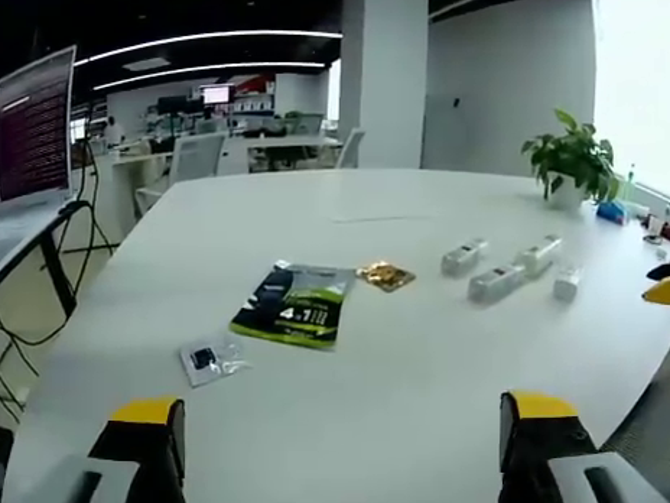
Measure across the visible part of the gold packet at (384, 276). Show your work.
True size ≈ 6.6 cm
Edges: (362, 267), (404, 284)
Size in the image = √((404 - 362)² + (284 - 267)²) = 45 px
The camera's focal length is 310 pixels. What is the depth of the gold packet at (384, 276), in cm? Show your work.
Distance from the camera = focal length · true size / size in the image = 310 · 6.6 / 45 = 45.5 cm
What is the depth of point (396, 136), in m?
2.967
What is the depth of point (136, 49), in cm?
344.8
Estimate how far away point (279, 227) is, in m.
0.592
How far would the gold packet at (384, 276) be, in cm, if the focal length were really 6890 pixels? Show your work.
Distance from the camera = focal length · true size / size in the image = 6890 · 6.6 / 45 = 1010.5 cm
